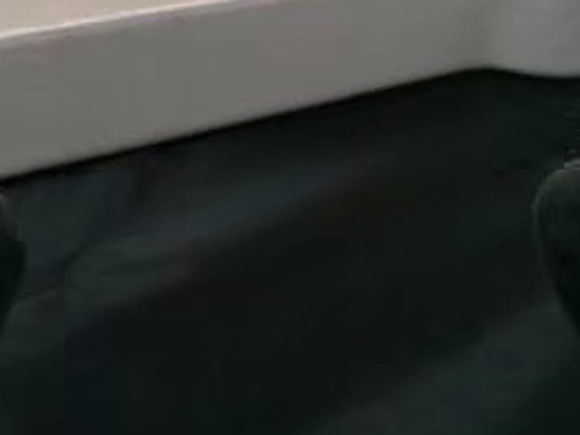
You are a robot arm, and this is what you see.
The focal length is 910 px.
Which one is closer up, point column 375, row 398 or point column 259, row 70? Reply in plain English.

Point column 375, row 398, by the look of it.

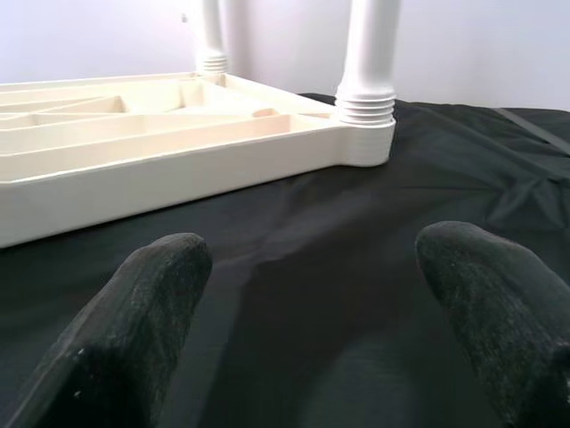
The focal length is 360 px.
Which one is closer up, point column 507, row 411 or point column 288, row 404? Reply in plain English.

Point column 507, row 411, by the look of it.

